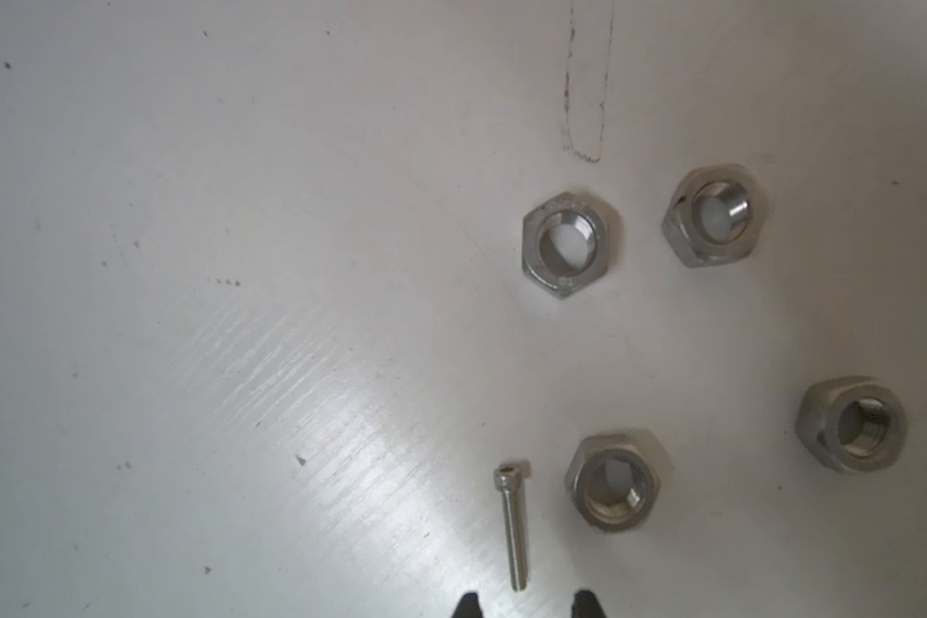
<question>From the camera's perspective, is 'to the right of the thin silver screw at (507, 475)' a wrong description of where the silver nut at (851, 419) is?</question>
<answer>No</answer>
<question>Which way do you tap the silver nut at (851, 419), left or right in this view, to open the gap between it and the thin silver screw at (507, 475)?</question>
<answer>Right</answer>
